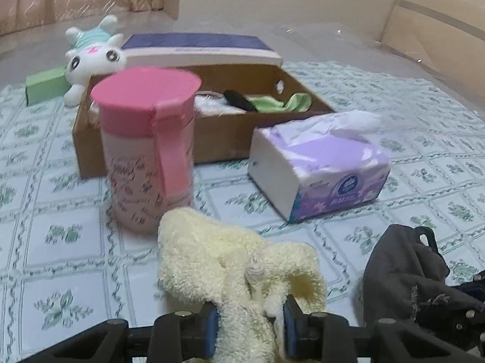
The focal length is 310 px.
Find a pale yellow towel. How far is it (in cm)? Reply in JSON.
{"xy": [219, 262], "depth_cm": 15.4}
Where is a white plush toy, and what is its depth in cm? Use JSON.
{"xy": [95, 55], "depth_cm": 44.9}
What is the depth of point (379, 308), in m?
0.227
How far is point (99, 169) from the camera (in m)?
0.327
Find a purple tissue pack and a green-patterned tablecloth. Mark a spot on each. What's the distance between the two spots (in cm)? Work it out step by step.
Purple tissue pack: at (323, 171), depth: about 29.0 cm
Green-patterned tablecloth: at (12, 233), depth: about 25.3 cm
Difference in the image plane: about 32.5 cm
Depth difference = 29.0 - 25.3 = 3.7 cm
Total distance = sqrt(difference in the image plane^2 + depth difference^2) = sqrt(32.5^2 + 3.7^2) = 32.7 cm
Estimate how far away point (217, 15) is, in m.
1.208
